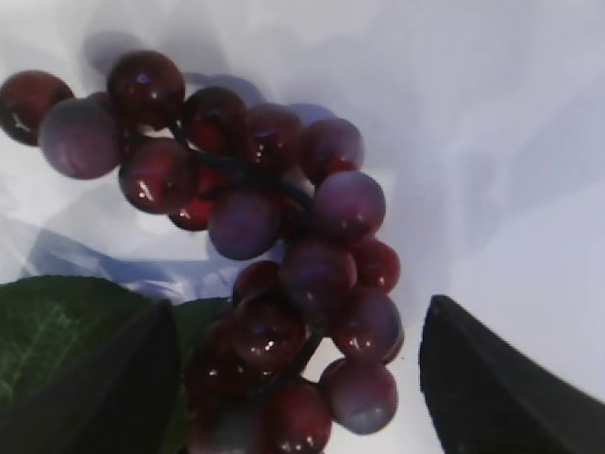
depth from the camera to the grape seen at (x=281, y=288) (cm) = 11.7
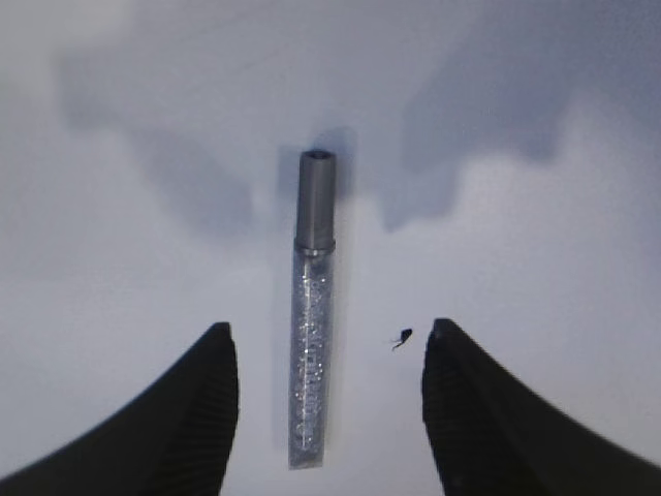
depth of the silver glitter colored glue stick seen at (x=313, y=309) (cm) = 17.5
